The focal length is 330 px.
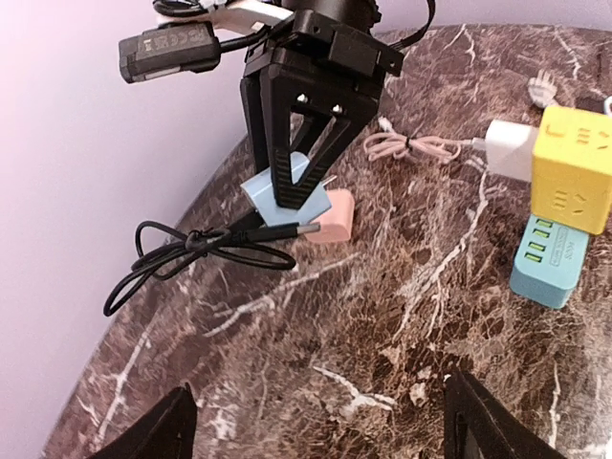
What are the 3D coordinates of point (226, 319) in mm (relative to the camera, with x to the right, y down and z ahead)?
(-70, 86, 307)

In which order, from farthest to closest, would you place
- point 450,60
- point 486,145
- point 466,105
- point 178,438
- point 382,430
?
point 450,60, point 466,105, point 486,145, point 382,430, point 178,438

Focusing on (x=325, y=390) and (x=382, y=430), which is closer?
(x=382, y=430)

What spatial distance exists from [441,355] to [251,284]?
191 mm

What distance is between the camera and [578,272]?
0.160 meters

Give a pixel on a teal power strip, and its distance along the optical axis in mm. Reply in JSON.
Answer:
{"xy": [547, 261], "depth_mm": 175}

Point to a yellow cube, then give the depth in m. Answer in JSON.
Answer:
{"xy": [573, 183], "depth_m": 0.151}

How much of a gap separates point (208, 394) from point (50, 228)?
28.9 centimetres

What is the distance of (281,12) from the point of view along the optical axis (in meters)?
0.145

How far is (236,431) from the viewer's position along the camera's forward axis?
0.230 meters

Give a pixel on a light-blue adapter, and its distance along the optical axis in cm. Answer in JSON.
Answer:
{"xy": [260, 189], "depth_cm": 19.4}

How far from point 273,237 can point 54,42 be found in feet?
1.291

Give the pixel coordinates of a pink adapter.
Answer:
(334, 218)

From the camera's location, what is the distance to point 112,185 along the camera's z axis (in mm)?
396

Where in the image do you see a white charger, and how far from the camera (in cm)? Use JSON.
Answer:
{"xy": [512, 147], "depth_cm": 19.7}

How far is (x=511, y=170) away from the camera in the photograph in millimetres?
211

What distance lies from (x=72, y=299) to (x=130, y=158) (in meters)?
0.213

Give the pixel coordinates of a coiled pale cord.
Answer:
(411,145)

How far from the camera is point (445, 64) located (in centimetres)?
41.6

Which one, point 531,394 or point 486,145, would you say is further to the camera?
point 486,145

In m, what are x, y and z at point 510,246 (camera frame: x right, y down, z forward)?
(0.170, 0.012, 0.225)

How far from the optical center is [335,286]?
0.913 ft

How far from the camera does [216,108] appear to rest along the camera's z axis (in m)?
0.508
